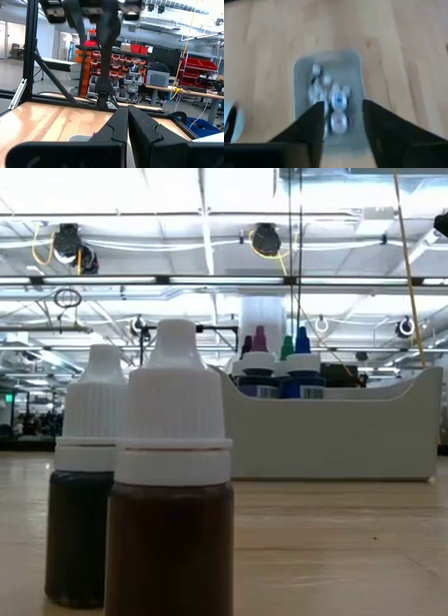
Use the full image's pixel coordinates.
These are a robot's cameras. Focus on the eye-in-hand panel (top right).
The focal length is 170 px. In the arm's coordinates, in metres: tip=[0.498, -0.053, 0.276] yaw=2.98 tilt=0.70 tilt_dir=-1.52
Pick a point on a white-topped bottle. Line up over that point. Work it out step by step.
White-topped bottle: pixel (338, 121)
Spot straight below the gripper: (353, 125)
Error right in the picture ≈ -0.032 m
Error up in the picture ≈ 0.007 m
Picture right, in the arm's axes = (cos(yaw), sin(yaw)) = (cos(2.98), sin(2.98)) = (-0.987, 0.161)
Picture up, in the arm's axes = (-sin(yaw), cos(yaw)) = (-0.161, -0.987)
Move = error right × picture right + error up × picture up = -0.032 × (-0.987, 0.161) + 0.007 × (-0.161, -0.987) = (0.030, -0.012) m
Target = tip + move = (0.498, -0.053) + (0.030, -0.012) = (0.528, -0.065) m
Length of the move = √(0.030² + (-0.012)²) = 0.032 m
Already lined up (within 0.02 m)? 0.032 ≥ 0.02, so no
